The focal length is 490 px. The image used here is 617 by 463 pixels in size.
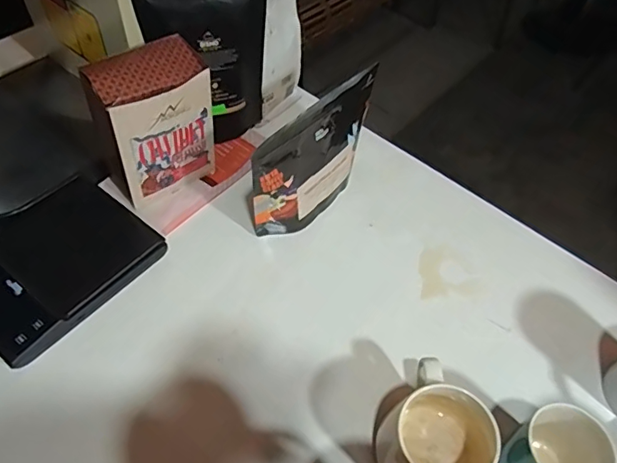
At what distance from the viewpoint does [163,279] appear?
0.525 meters

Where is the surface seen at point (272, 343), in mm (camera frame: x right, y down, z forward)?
(-36, 111, 490)

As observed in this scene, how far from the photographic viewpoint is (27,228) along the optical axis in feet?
1.729

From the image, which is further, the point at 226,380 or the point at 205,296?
the point at 205,296

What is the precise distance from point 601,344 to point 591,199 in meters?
2.089

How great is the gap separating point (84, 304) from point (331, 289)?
9.79 inches

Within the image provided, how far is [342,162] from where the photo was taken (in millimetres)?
568

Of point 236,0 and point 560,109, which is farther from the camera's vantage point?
point 560,109

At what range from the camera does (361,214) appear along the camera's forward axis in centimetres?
59.2

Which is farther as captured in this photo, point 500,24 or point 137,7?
point 500,24

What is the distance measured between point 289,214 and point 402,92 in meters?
2.278

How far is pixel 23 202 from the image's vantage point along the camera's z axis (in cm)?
54.4

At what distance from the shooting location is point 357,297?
52.7 cm

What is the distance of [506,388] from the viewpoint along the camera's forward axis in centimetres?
47.6

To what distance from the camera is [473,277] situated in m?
0.550

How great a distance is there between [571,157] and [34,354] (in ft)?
8.277

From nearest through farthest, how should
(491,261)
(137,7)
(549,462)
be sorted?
(549,462), (137,7), (491,261)

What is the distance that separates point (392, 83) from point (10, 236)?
2.379 metres

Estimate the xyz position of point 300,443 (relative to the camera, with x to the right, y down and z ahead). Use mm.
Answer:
(-7, 188, 438)

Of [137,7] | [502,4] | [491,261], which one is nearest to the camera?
[137,7]

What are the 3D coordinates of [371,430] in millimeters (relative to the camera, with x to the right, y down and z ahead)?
(57, 179, 444)

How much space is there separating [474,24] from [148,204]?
2348 mm

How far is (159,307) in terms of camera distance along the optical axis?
0.508 metres
